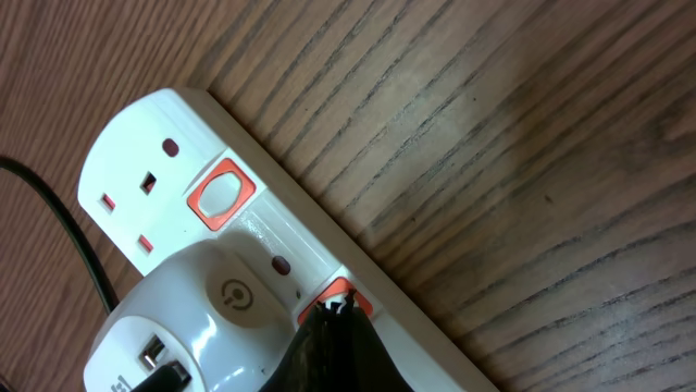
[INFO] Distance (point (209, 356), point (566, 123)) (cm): 11
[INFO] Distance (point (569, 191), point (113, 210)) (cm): 16
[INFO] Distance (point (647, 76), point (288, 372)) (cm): 11
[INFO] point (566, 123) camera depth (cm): 10
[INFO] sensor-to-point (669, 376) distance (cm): 11
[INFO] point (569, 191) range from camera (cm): 10
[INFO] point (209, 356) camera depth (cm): 9
